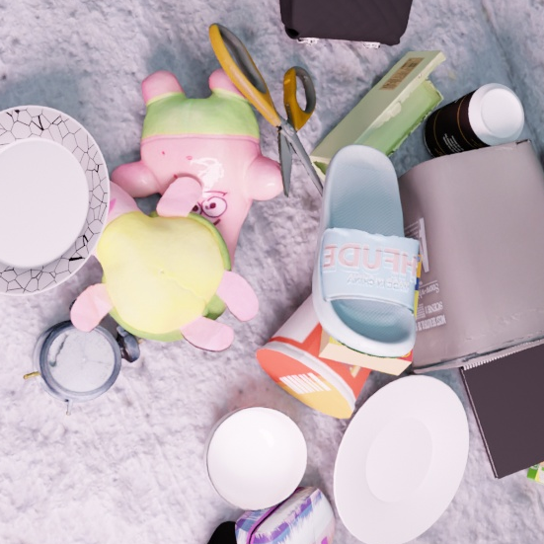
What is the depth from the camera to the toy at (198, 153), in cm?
96.7
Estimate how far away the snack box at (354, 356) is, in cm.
95.4
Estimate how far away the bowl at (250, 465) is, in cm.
100.0
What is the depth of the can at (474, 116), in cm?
106.2
